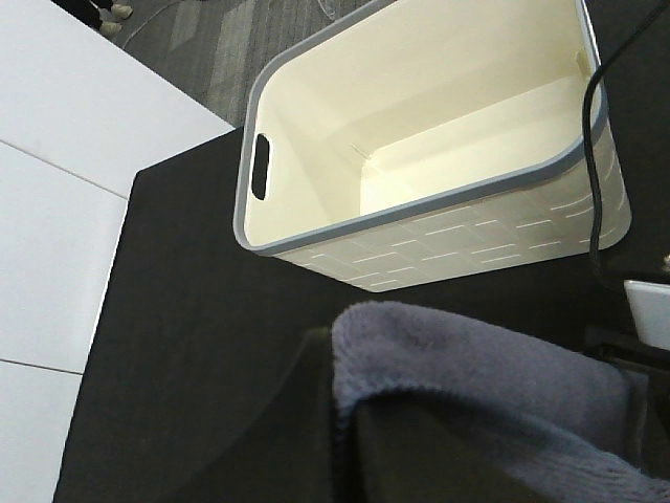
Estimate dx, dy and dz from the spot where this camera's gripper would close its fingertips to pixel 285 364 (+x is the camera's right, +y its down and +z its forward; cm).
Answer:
(-6.5, 15.1, 57.9)

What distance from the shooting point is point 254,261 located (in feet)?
2.661

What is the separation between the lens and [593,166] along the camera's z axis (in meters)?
0.370

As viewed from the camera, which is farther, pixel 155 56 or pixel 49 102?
pixel 155 56

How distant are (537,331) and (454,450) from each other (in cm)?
48.8

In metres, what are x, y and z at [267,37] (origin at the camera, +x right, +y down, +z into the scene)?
(-0.307, -0.895, 2.428)

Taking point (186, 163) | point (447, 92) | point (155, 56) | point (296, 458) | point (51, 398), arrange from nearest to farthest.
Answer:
point (296, 458) → point (447, 92) → point (51, 398) → point (186, 163) → point (155, 56)

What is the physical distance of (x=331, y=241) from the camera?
0.488m

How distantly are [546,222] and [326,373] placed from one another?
40.3 cm

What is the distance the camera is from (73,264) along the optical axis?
38.28 inches

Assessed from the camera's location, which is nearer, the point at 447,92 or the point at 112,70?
the point at 447,92

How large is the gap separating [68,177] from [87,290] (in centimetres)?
21.7

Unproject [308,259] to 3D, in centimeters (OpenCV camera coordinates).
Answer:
(-2.6, 3.2, 53.2)

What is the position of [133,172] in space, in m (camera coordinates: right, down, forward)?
(-0.421, -0.119, 1.097)

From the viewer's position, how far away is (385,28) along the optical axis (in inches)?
21.01

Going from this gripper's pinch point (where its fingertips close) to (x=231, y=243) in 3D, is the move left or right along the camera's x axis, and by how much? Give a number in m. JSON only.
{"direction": "left", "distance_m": 0.170}

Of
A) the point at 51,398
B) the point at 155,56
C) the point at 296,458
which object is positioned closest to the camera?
the point at 296,458

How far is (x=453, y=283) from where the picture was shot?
0.588m

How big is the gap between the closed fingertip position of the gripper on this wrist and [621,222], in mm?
443

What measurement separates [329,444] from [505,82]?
0.585 metres

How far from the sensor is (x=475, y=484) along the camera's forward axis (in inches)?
2.40

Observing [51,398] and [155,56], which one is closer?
[51,398]

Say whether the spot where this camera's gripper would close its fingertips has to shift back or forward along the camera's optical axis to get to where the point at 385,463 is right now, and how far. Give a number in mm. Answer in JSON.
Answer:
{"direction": "back", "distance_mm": 54}

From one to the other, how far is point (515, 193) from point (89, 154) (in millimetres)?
886

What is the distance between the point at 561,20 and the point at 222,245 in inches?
23.66

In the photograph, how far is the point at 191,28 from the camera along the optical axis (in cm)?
297.5

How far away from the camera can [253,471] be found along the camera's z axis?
6.5 centimetres
